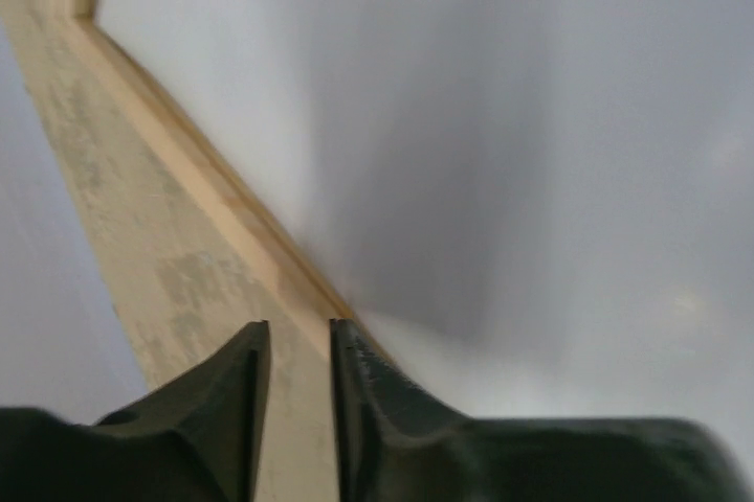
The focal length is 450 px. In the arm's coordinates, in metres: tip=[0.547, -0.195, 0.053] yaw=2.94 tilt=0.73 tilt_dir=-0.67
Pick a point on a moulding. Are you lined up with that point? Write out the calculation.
Moulding: at (242, 235)
Going straight down, the gripper lands at: (353, 291)
Error right in the image ≈ -0.047 m
Error up in the image ≈ 0.013 m
Image right, in the arm's axes = (cos(yaw), sin(yaw)) = (cos(2.94), sin(2.94)) = (-0.980, 0.200)
Image up, in the arm's axes = (-sin(yaw), cos(yaw)) = (-0.200, -0.980)
Move = error right × image right + error up × image up = -0.047 × (-0.980, 0.200) + 0.013 × (-0.200, -0.980) = (0.043, -0.022) m
New position = tip + move = (0.547, -0.195) + (0.043, -0.022) = (0.590, -0.217) m
Distance to move = √(0.043² + (-0.022)²) = 0.048 m
Lined up (within 0.02 m)? 0.048 ≥ 0.02, so no
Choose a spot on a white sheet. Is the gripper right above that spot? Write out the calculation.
White sheet: at (556, 209)
Going straight down, the gripper lands at: (353, 291)
Error right in the image ≈ 0.058 m
Error up in the image ≈ 0.050 m
Image right, in the arm's axes = (cos(yaw), sin(yaw)) = (cos(2.94), sin(2.94)) = (-0.980, 0.200)
Image up, in the arm's axes = (-sin(yaw), cos(yaw)) = (-0.200, -0.980)
Move = error right × image right + error up × image up = 0.058 × (-0.980, 0.200) + 0.050 × (-0.200, -0.980) = (-0.067, -0.037) m
New position = tip + move = (0.547, -0.195) + (-0.067, -0.037) = (0.480, -0.232) m
Distance to move = √((-0.067)² + (-0.037)²) = 0.077 m
Lined up (within 0.02 m)? 0.077 ≥ 0.02, so no
